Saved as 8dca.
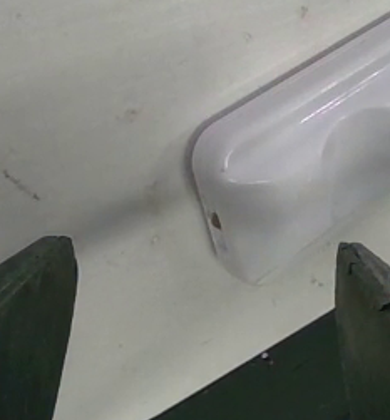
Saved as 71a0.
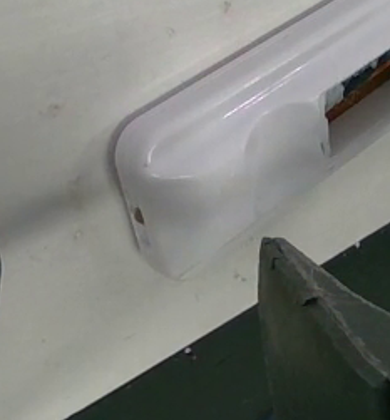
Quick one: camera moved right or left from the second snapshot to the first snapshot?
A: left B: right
A
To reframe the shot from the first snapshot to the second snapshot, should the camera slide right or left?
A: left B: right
B
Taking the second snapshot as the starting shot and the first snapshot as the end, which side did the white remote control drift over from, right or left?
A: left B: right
A
